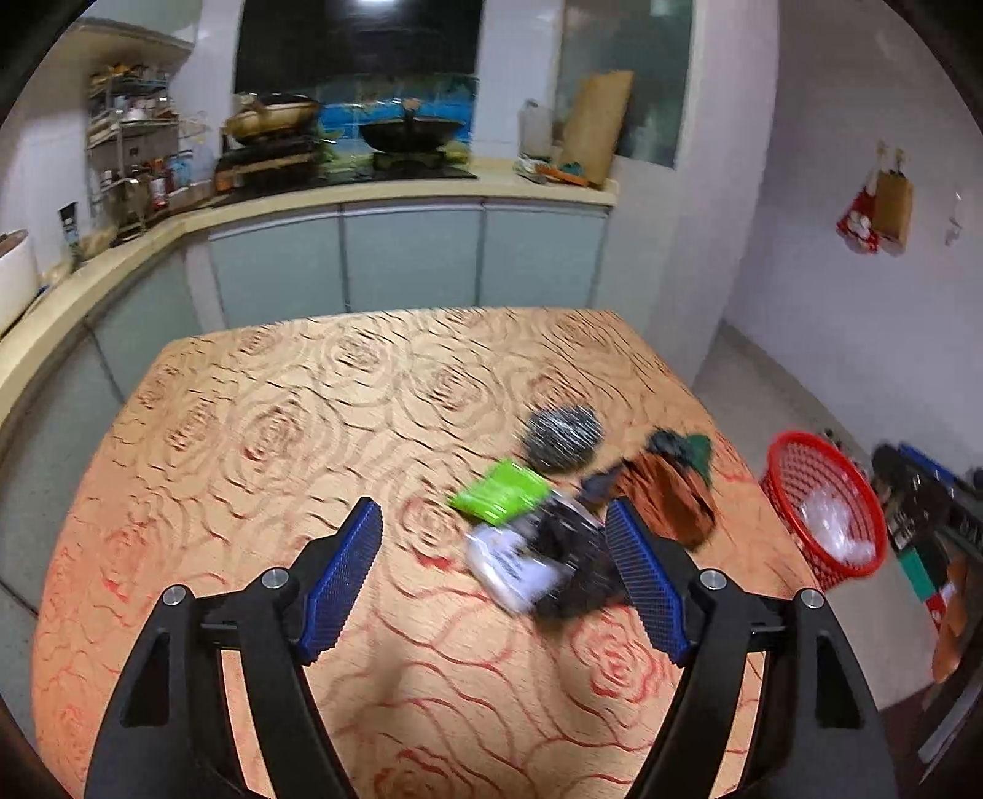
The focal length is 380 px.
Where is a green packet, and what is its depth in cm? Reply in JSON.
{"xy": [501, 491], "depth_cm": 22.8}
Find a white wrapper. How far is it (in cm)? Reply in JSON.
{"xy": [513, 562], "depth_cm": 19.7}
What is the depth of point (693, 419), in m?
0.345
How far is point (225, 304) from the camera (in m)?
0.805
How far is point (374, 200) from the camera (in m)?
0.786
